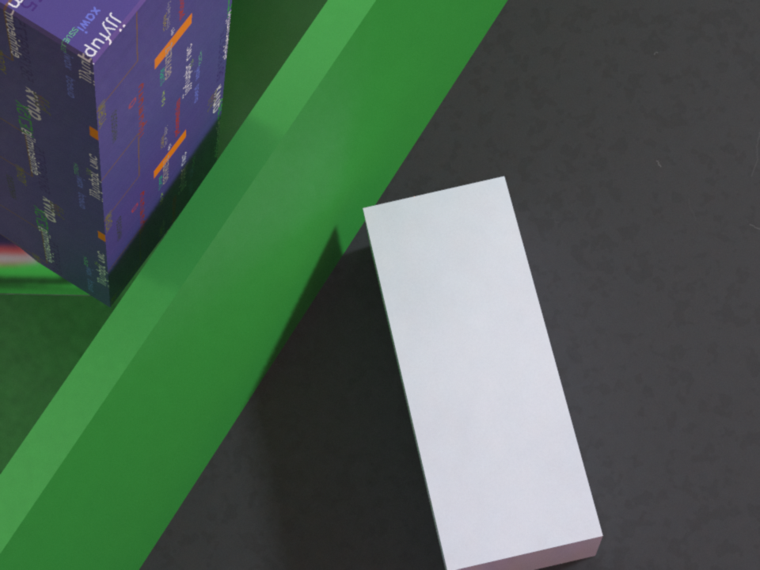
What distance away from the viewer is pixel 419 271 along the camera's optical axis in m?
0.51

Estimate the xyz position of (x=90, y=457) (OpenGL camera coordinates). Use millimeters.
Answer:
(-82, -49, -418)

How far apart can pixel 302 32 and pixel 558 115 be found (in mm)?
105

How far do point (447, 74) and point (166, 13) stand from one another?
0.734 ft

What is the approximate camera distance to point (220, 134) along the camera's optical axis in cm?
56.5

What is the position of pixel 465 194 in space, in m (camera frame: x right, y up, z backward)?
(0.030, 0.031, -0.515)

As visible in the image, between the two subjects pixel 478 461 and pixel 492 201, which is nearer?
pixel 478 461

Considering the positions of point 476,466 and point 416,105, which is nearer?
point 476,466

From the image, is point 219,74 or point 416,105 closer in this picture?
point 219,74

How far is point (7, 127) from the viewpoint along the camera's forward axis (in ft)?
1.24

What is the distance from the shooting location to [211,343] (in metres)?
0.46

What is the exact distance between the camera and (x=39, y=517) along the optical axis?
0.41 metres

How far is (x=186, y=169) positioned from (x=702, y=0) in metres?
0.24

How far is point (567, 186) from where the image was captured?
1.808 ft

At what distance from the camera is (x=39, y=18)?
0.32 meters

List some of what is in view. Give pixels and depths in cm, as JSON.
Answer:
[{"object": "block", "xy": [481, 381], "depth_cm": 49.1}]

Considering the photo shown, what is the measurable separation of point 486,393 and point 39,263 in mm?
150

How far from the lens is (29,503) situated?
0.40 m
